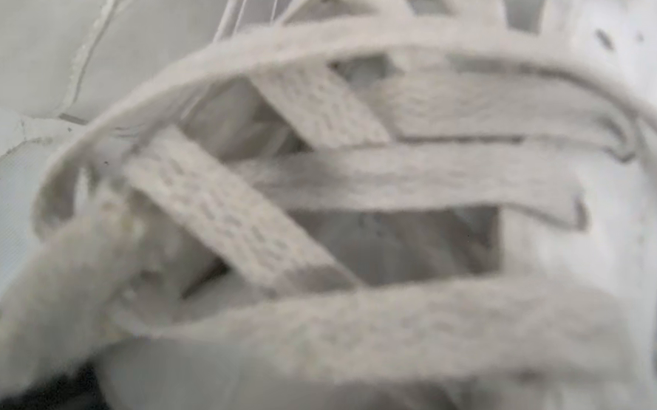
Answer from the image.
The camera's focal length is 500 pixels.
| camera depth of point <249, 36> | 6.1 centimetres. |
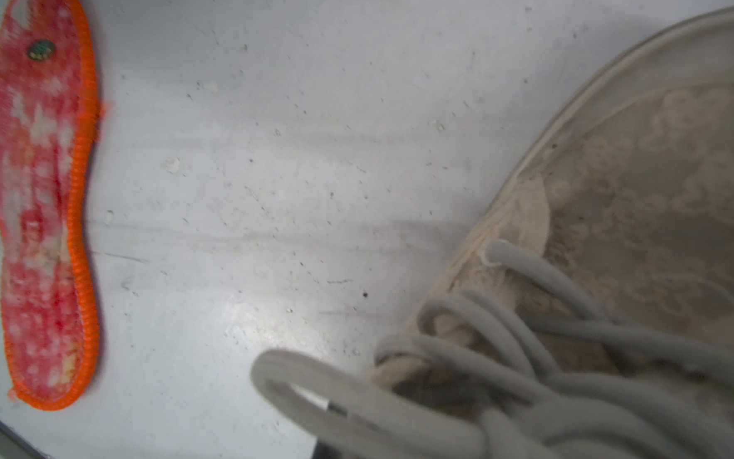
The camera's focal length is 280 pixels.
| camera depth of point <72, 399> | 14.3 centimetres. |
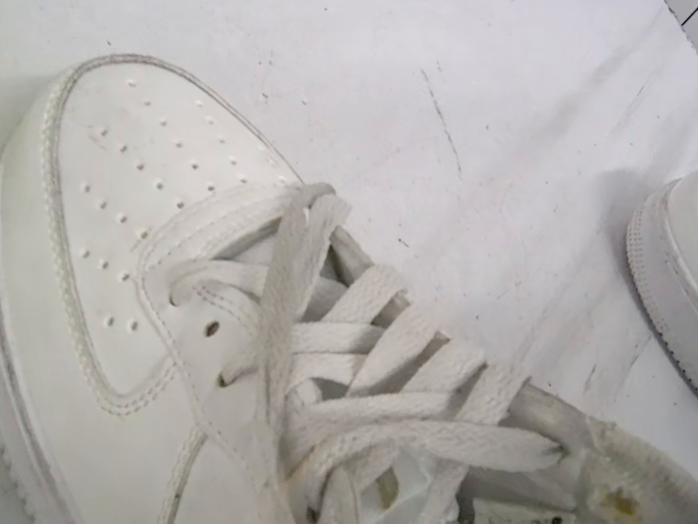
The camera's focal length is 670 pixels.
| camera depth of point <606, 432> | 12.8 centimetres. |
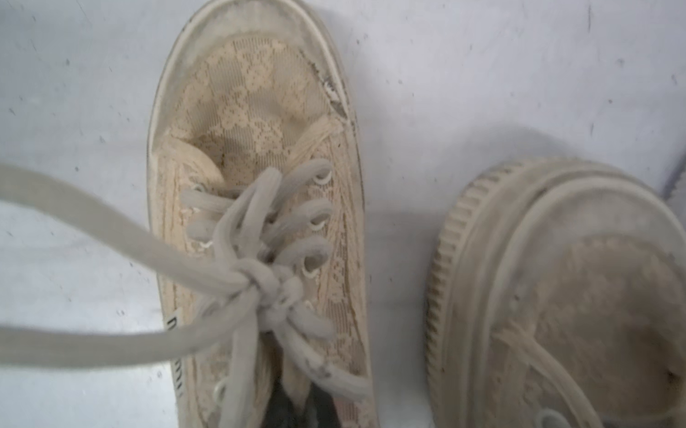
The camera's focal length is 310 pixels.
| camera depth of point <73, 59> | 15.4 centimetres. |
